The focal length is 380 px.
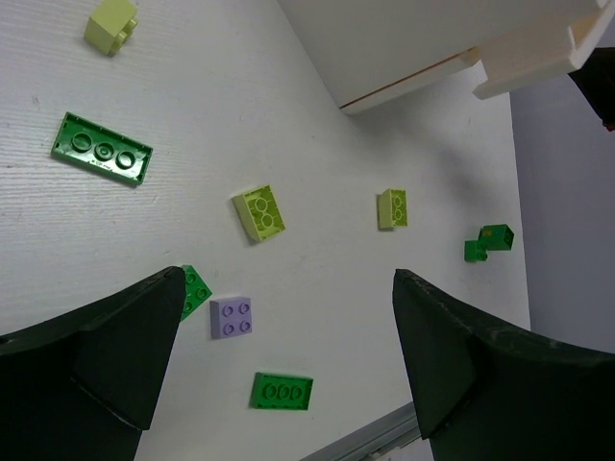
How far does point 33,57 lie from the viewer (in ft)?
0.875

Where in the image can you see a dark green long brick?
(102,148)

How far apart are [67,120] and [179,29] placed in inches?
5.24

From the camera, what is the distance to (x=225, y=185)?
354 millimetres

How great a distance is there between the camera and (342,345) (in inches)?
16.96

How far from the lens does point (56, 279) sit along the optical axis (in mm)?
268

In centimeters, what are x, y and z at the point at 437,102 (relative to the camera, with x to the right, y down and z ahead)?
(21.2, -20.3, 57.8)

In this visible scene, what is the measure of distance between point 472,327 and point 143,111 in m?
0.308

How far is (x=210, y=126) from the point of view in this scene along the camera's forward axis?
34.8 cm

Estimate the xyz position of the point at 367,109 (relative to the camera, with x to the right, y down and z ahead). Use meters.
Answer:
(0.079, -0.147, 0.442)

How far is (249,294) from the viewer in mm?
362

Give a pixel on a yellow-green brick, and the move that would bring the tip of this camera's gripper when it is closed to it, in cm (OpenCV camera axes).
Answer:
[258,212], offset (-3.4, -3.7, 20.6)

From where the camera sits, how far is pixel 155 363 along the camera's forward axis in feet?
0.396

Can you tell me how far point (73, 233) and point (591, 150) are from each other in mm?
828

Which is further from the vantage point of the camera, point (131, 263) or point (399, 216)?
point (399, 216)

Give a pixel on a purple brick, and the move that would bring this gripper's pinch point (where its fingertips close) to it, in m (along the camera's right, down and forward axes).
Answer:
(232, 318), offset (-0.054, 0.057, 0.180)

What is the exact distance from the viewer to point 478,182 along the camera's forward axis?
2.098 ft

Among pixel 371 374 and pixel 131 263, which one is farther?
pixel 371 374

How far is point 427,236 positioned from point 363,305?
0.159 metres

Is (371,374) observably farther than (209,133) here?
Yes
